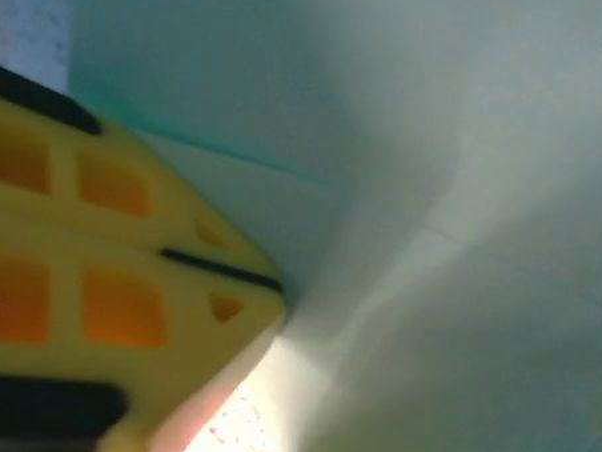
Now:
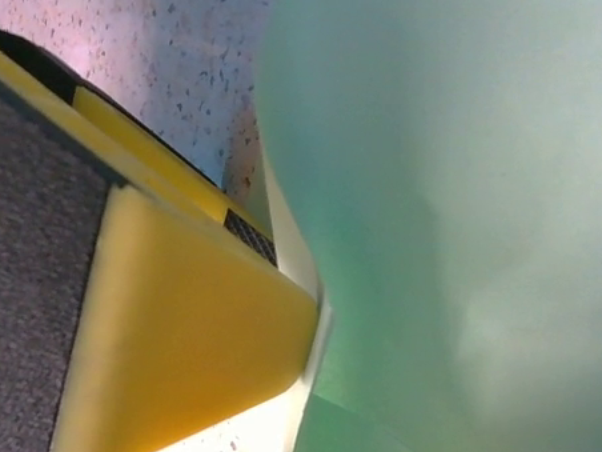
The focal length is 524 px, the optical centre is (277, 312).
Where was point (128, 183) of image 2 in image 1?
moved
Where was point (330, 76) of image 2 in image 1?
out of view
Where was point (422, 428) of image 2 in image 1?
[499, 312]
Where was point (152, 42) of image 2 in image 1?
out of view
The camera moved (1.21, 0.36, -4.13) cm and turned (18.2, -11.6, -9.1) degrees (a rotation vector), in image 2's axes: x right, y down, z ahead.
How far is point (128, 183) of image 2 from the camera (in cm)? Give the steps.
In image 1: it moved, so can't triangulate
Estimated depth: about 5.0 cm
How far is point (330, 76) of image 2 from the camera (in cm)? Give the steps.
In image 1: out of view, so can't triangulate
Estimated depth: about 10.5 cm
